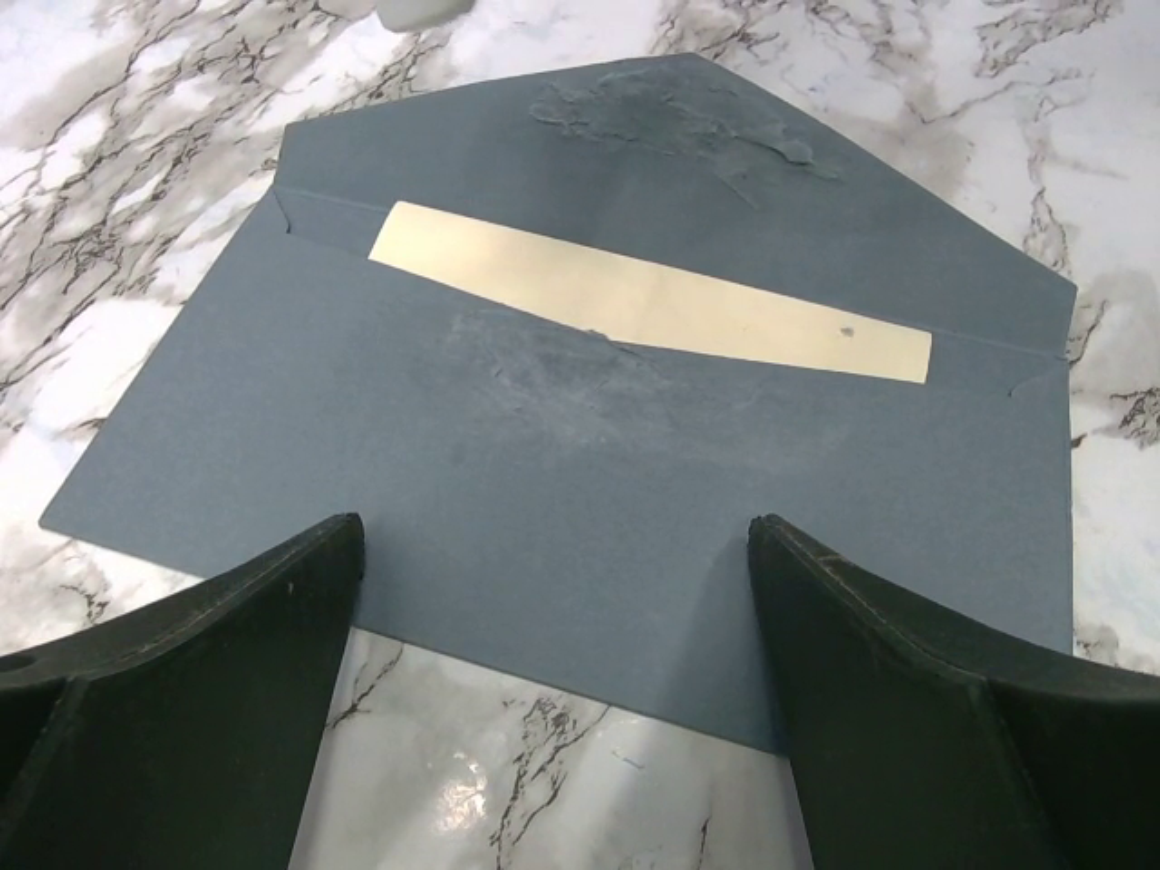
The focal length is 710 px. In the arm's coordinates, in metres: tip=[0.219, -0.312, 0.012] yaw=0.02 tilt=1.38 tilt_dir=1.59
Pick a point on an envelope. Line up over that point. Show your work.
Envelope: at (557, 484)
Where the gripper would land: (555, 539)
Gap right in the picture ~ 0.000 m
Gap up in the picture ~ 0.013 m
Picture right, in the arm's axes = (cos(yaw), sin(yaw)) = (cos(0.02), sin(0.02)) = (1.000, 0.020)
Picture up, in the arm's axes = (-sin(yaw), cos(yaw)) = (-0.020, 1.000)
Move = gap right * picture right + gap up * picture up = 0.000 * (1.000, 0.020) + 0.013 * (-0.020, 1.000) = (0.000, 0.013) m
Goal = tip + move = (0.219, -0.312) + (0.000, 0.013) = (0.219, -0.299) m
Distance to move = sqrt(0.000**2 + 0.013**2) = 0.013 m
Already lined up (within 0.02 m)? 0.013 < 0.02, so yes
